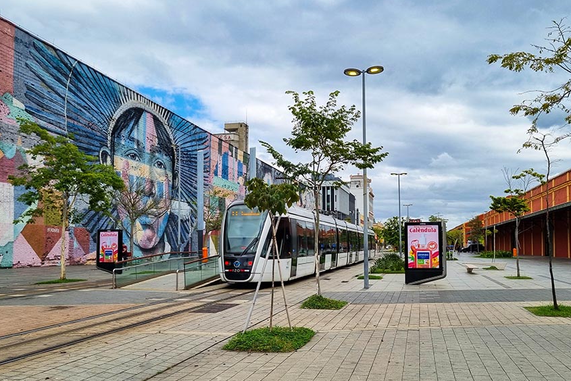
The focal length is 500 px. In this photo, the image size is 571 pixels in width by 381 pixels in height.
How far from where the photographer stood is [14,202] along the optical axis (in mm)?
28465

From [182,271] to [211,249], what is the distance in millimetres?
37731

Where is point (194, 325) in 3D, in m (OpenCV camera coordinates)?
(-1.91, 2.83, 10.35)

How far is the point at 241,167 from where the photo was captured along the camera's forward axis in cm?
6473

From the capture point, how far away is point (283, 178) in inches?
525

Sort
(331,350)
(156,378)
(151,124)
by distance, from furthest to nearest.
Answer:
1. (151,124)
2. (331,350)
3. (156,378)

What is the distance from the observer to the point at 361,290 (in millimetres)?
18143

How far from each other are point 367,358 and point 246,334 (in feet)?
7.00

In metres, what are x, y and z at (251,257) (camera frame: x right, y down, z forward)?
(-1.30, 2.53, 18.63)

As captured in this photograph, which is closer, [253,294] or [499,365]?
[499,365]

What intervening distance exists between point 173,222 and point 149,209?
20.1 ft

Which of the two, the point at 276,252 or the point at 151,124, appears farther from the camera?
the point at 151,124

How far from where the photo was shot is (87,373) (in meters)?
6.32

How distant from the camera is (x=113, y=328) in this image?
1000 centimetres

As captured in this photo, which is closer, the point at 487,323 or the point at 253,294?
the point at 487,323

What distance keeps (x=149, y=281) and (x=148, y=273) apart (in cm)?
37

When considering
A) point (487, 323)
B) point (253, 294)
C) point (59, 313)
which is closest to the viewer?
point (487, 323)

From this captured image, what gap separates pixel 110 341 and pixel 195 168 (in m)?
44.8

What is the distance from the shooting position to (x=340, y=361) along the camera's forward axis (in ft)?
23.0

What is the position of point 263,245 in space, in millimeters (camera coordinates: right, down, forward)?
(-852, 2096, 18862)

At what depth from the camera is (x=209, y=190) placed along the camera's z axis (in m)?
55.4

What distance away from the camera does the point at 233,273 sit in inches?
735

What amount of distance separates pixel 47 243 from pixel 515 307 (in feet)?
90.7
